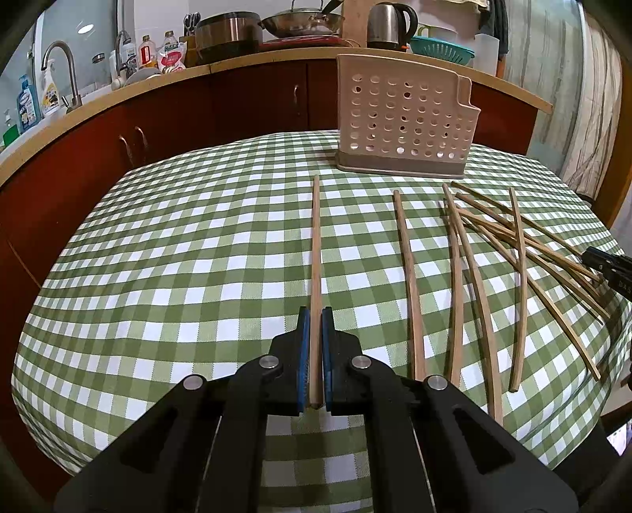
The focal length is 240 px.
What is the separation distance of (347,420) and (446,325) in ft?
0.283

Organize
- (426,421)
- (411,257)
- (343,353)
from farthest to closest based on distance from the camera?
(411,257) > (343,353) > (426,421)

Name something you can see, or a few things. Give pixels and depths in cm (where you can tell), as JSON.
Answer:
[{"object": "beige perforated utensil holder", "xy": [402, 118], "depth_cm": 23.5}, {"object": "kitchen counter", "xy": [236, 63], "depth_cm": 57.5}, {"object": "kettle", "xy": [389, 26]}]

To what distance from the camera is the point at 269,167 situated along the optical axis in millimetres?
302

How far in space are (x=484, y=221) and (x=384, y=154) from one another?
0.458 ft

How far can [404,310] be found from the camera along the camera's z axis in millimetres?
147

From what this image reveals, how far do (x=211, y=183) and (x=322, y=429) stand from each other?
11.27 inches

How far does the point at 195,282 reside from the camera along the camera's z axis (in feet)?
0.544

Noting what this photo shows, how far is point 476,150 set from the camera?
1.271 ft

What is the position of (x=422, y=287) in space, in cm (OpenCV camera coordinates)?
(7.4, 2.3, 15.9)

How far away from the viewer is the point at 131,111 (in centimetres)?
39.7

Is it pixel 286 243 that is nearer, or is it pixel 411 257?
pixel 411 257

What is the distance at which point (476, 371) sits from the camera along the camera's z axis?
11.2 cm

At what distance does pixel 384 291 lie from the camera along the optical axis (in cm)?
15.9

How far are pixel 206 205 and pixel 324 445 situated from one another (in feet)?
0.801

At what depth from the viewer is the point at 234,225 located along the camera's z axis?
0.702ft

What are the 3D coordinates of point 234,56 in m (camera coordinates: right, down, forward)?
(-0.313, -0.762, 0.662)

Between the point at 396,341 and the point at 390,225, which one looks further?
the point at 390,225
